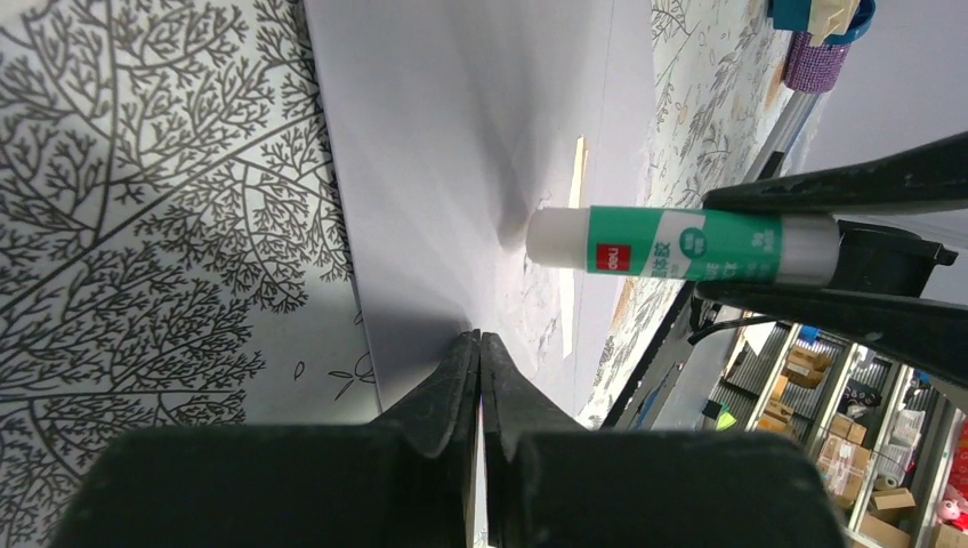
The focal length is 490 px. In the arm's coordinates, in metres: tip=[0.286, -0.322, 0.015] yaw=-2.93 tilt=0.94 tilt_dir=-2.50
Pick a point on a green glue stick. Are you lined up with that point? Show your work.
Green glue stick: at (684, 244)
Spot straight below the gripper: (466, 334)
Error right in the image ≈ 0.028 m
Error up in the image ≈ 0.036 m
Image right, in the arm's axes = (cos(yaw), sin(yaw)) = (cos(-2.93), sin(-2.93)) = (-0.978, -0.210)
Image up, in the arm's axes = (-sin(yaw), cos(yaw)) = (0.210, -0.978)
Move = error right × image right + error up × image up = 0.028 × (-0.978, -0.210) + 0.036 × (0.210, -0.978) = (-0.020, -0.041) m
Target = tip + move = (0.286, -0.322) + (-0.020, -0.041) = (0.266, -0.363) m
Length of the move = √((-0.020)² + (-0.041)²) = 0.046 m
Lined up (within 0.02 m)? 0.046 ≥ 0.02, so no
